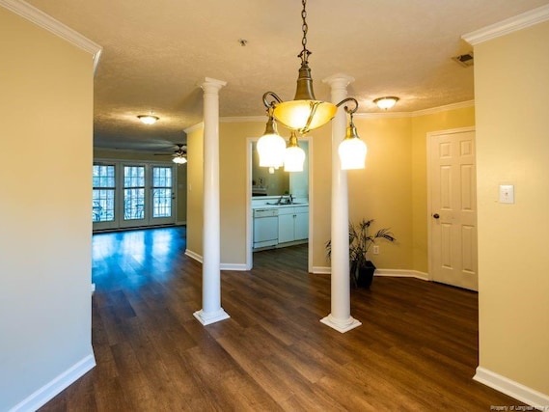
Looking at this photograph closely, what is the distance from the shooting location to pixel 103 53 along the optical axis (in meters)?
2.30

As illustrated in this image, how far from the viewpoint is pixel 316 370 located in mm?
1992

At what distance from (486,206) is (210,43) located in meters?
2.28

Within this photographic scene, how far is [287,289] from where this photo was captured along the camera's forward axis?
3660mm

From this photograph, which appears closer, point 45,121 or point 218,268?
point 45,121

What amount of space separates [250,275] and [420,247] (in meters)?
2.55

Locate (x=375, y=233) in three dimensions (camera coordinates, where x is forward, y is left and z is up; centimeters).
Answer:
(414, -152, -41)

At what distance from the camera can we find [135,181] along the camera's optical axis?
30.2 ft

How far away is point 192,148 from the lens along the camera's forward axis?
537 centimetres

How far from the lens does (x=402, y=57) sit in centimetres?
227

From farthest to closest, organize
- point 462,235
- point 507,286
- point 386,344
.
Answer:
1. point 462,235
2. point 386,344
3. point 507,286

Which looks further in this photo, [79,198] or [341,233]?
[341,233]

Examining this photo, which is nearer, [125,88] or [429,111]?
[125,88]

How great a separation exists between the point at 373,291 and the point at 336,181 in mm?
1721

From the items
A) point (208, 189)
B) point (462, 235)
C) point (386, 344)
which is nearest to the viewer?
point (386, 344)

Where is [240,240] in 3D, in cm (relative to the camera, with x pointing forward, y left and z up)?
(454, 54, -56)

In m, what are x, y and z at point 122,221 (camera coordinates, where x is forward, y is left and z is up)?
(8.96, 4.75, -0.49)

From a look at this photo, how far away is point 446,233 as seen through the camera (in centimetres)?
372

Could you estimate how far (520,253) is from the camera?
1696mm

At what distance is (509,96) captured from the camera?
172 cm

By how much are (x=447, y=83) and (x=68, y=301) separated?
12.5 feet

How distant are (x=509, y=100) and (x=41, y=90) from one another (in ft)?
9.66

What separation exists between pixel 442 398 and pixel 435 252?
98.7 inches
